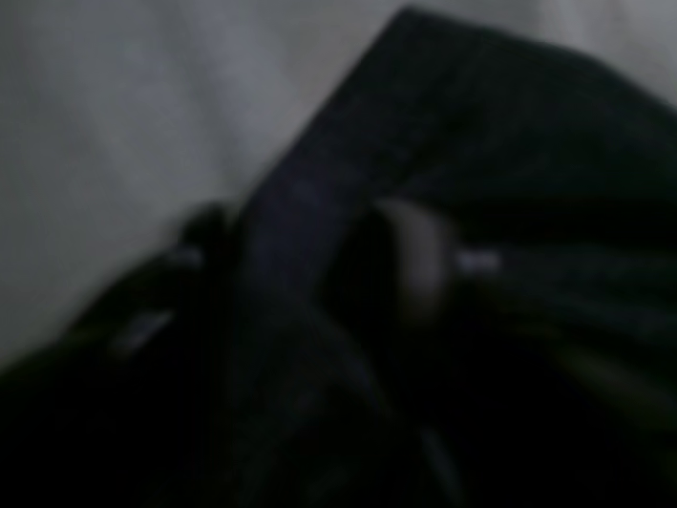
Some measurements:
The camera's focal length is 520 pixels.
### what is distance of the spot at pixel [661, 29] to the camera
146 mm

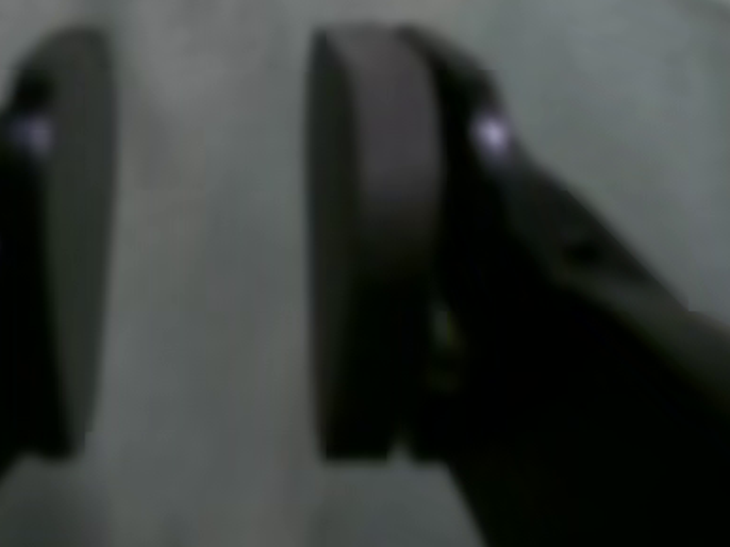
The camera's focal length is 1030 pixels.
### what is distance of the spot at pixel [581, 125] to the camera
212 mm

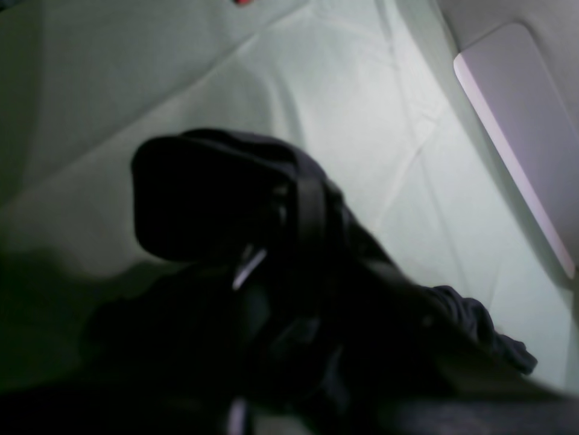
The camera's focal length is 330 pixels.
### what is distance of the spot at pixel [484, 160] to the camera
571 mm

